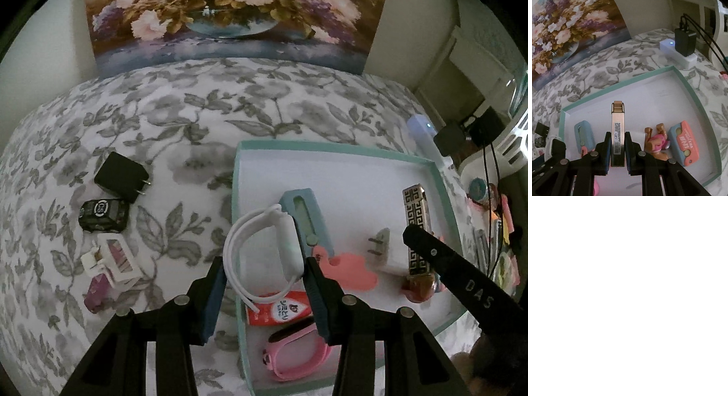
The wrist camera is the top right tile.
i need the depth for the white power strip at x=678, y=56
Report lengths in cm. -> 18.8 centimetres
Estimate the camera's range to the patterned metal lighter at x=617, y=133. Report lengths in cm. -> 10.9 centimetres
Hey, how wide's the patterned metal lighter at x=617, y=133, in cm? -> 1.5 centimetres
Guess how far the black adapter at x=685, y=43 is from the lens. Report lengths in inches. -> 5.5 inches
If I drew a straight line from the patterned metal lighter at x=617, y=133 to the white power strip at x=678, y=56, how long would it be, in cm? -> 23.3 centimetres
